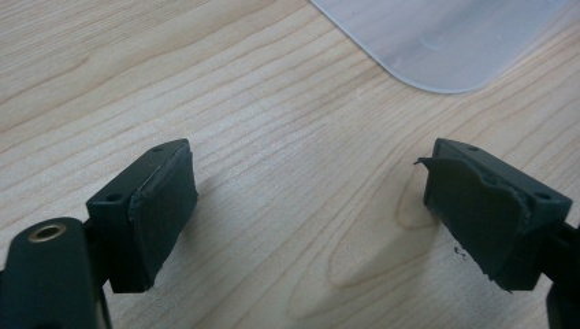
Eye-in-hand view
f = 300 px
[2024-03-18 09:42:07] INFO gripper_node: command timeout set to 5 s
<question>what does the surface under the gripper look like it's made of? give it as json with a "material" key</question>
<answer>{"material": "wood or wood-look laminate"}</answer>
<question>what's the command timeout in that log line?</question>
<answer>the command timeout is set to 5 s.</answer>
<question>Tell me the distance from the camera to the point at (438, 41). Give it in cm. Leave out the unit.</question>
<answer>13.3</answer>
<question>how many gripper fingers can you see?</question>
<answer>two fingers</answer>
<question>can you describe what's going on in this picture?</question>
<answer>a pair of dark gripper fingers pokes in from the bottom left and right, held apart with nothing between them. below them is a pale surface with wavy wood grain, and a translucent item with a rounded corner sits at the top right.</answer>
<question>Please report the distance between the lens and the spot at pixel (350, 143). Give it in cm. Leave out the unit.</question>
<answer>11.3</answer>
<question>What's the distance between the spot at pixel (237, 170) and the point at (438, 41)? Give it in cm. Leave out the unit.</question>
<answer>10.6</answer>
